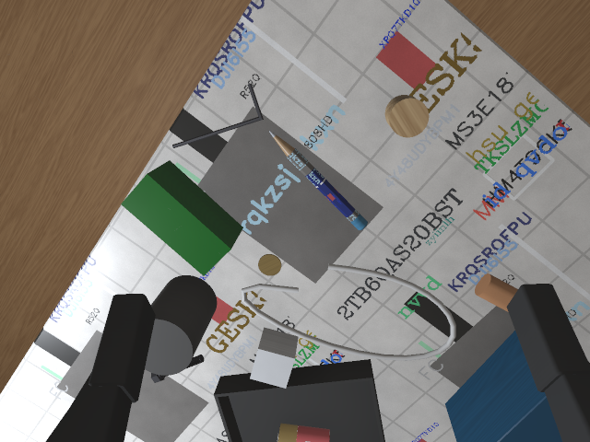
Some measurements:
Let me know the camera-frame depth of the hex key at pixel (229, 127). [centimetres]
~36.3 cm
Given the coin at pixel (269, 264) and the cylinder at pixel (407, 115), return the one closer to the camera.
The cylinder
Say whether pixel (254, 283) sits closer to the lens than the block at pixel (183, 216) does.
Nope
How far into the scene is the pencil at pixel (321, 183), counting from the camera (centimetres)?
~36.5 cm
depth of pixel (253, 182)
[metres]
~0.380 m
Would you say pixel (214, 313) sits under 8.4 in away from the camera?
Nope
